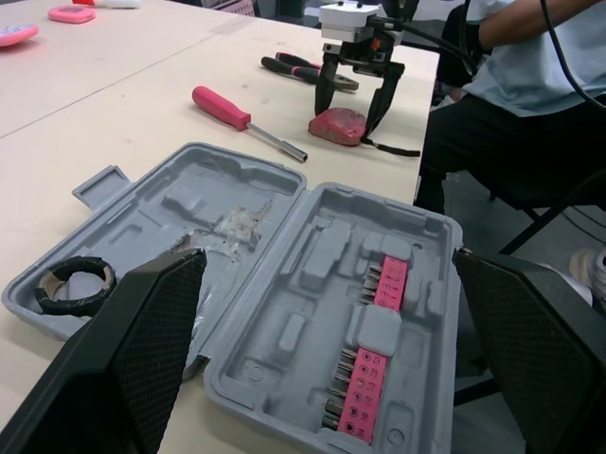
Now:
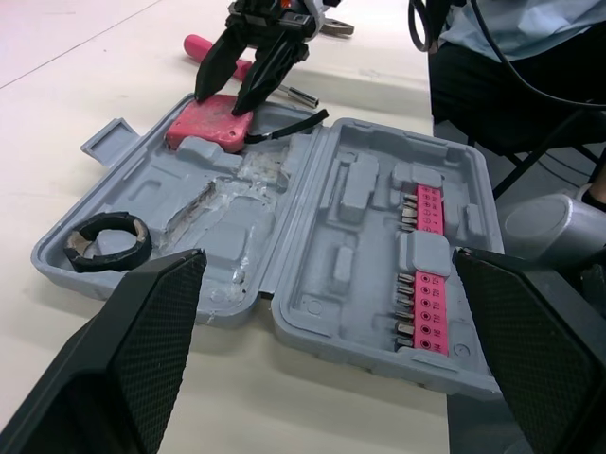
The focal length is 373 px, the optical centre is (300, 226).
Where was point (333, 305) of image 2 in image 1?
[273, 373]
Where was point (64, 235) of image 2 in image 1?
[39, 274]
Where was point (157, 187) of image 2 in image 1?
[138, 233]
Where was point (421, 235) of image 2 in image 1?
[374, 309]
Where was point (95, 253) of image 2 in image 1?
[63, 294]
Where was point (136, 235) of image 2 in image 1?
[104, 281]
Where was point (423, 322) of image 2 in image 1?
[353, 403]
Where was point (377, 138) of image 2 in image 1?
[357, 202]
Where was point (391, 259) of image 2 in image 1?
[342, 331]
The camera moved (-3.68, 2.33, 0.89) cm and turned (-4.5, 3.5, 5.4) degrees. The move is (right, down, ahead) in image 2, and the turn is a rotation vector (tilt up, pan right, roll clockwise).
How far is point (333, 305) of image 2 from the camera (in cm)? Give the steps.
Same point in image 1: (273, 373)
Lens distortion: small
Corrected for the turn = (273, 373) rotated by (4.5, -3.5, -5.4) degrees = (263, 344)
Shift in x = 263 − 333 = -70 px
Pixels from centre = 263 − 300 = -37 px
Depth = (focal length × move right − pixels from centre × move ahead) / shift = (373 × (-3.68) − (-37) × 0.89) / (-70) = (-1372.64 − (-32.93)) / (-70) = -1339.71 / (-70) = 19.1 cm
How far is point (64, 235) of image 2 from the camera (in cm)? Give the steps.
Same point in image 1: (39, 274)
Lens distortion: small
Corrected for the turn = (39, 274) rotated by (4.5, -3.5, -5.4) degrees = (11, 272)
Shift in x = 11 − 64 = -53 px
Pixels from centre = 11 − 300 = -289 px
Depth = (focal length × move right − pixels from centre × move ahead) / shift = (373 × (-3.68) − (-289) × 0.89) / (-53) = (-1372.64 − (-257.21)) / (-53) = -1115.43 / (-53) = 21.0 cm
